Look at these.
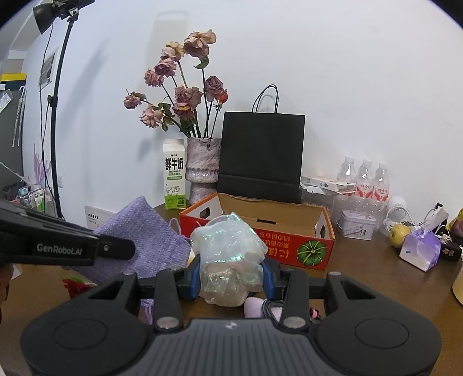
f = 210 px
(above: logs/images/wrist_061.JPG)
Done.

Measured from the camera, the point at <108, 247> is 15.0 centimeters away.
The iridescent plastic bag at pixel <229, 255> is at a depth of 12.0 centimeters.
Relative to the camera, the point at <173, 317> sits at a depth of 5.9 centimeters.
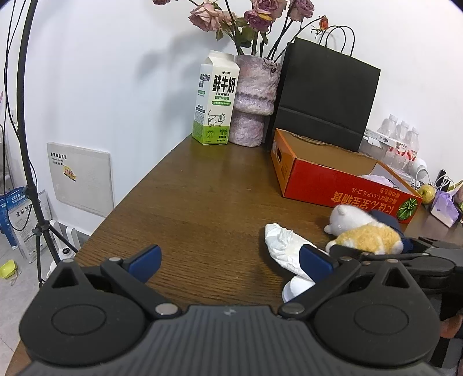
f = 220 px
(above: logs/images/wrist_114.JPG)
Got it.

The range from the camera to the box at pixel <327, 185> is 33.3 centimeters.
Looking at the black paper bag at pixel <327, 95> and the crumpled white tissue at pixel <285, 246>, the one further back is the black paper bag.
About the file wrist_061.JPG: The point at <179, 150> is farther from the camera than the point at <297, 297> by 58.9 centimeters.
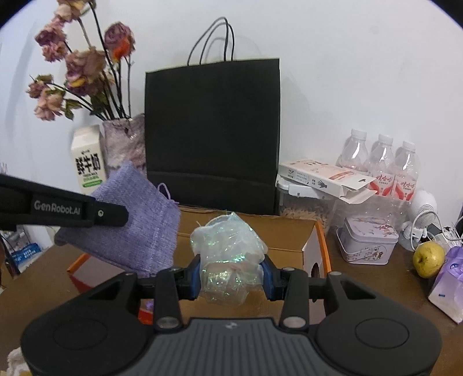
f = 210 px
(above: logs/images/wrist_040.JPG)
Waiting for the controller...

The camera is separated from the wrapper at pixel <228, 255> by 11.9 centimeters.
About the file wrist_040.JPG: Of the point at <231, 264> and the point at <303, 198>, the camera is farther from the point at <303, 198>.
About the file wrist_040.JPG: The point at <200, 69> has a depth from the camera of 29.8 centimeters.
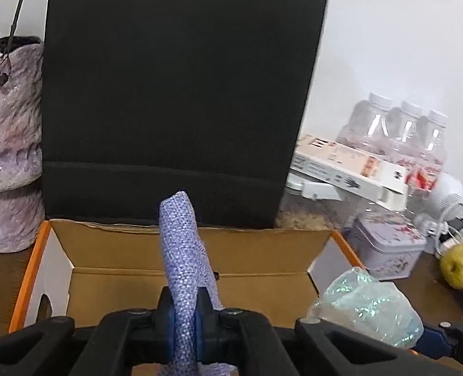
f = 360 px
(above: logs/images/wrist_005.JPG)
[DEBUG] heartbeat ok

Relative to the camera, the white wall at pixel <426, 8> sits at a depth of 42.0 centimeters.
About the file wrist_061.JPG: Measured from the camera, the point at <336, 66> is 54.1 centimeters away.
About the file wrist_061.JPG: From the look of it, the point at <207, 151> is 65.6 centimeters from the camera.
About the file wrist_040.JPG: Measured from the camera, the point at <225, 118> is 32.0 centimeters away.
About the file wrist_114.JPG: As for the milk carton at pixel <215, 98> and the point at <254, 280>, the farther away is the milk carton at pixel <215, 98>.
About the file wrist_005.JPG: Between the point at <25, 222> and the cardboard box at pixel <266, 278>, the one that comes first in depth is the point at <25, 222>.
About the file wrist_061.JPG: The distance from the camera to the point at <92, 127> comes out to 97.0 centimeters.
